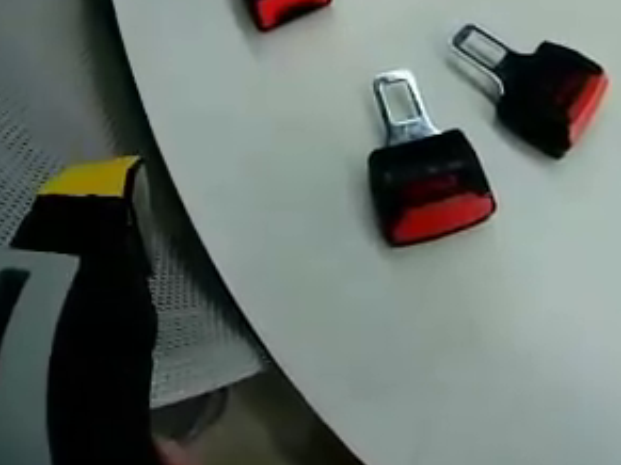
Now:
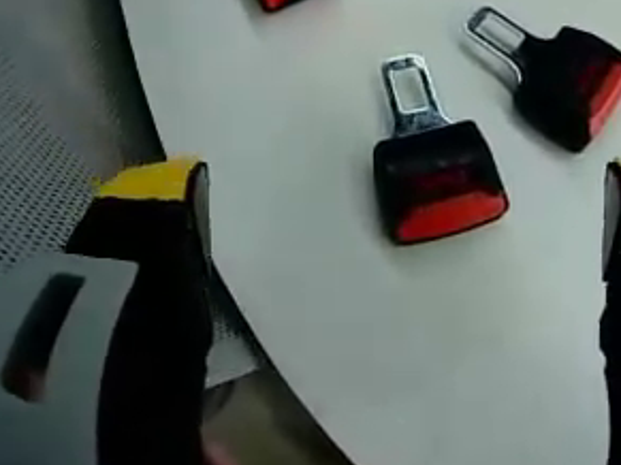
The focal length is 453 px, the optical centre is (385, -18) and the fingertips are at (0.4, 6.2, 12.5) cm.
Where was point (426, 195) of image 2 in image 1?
[419, 199]
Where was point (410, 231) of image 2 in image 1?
[405, 233]
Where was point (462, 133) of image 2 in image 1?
[450, 141]
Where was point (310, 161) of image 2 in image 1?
[306, 170]
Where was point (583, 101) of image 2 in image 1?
[562, 110]
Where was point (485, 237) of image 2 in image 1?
[475, 238]
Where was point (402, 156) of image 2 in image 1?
[395, 164]
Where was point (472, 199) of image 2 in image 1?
[462, 201]
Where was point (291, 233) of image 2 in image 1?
[289, 238]
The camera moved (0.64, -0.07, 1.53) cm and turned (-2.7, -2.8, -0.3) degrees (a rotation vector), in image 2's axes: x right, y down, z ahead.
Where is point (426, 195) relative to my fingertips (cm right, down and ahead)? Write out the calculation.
In image 1: (419, 199)
Lens distortion: too large to triangulate
Depth ≈ 17.1 cm
Right of the camera ≈ 1.7 cm
Down from the camera ≈ 8.8 cm
From the fingertips = (right, down, depth) − fingertips = (1.7, 8.8, 17.1) − (0.4, 6.2, 12.5) = (1.3, 2.6, 4.6) cm
Between the fingers? no
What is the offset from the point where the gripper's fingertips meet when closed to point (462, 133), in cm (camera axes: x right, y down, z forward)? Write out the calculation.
In image 1: (450, 141)
Lens distortion: too large to triangulate
Depth ≈ 18.9 cm
Right of the camera ≈ 3.4 cm
Down from the camera ≈ 6.6 cm
From the fingertips = (right, down, depth) − fingertips = (3.4, 6.6, 18.9) − (0.4, 6.2, 12.5) = (3.0, 0.4, 6.4) cm
Between the fingers? no
